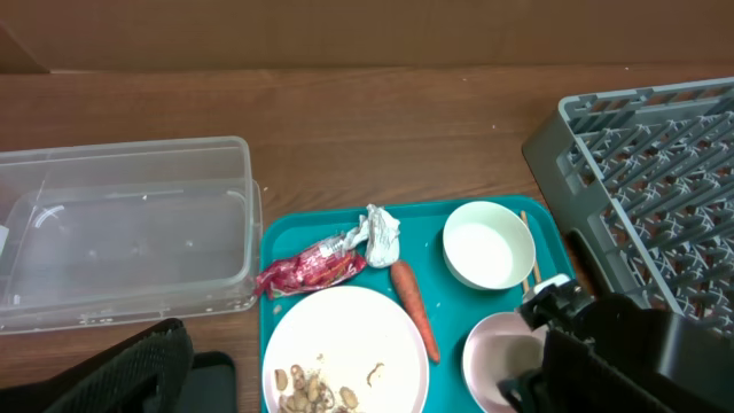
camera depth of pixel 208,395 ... 41 centimeters
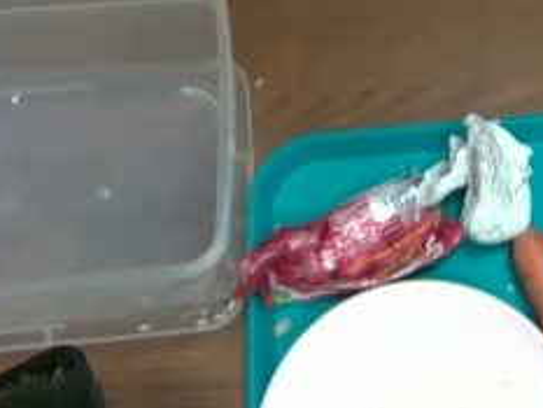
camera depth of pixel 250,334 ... 47 centimeters
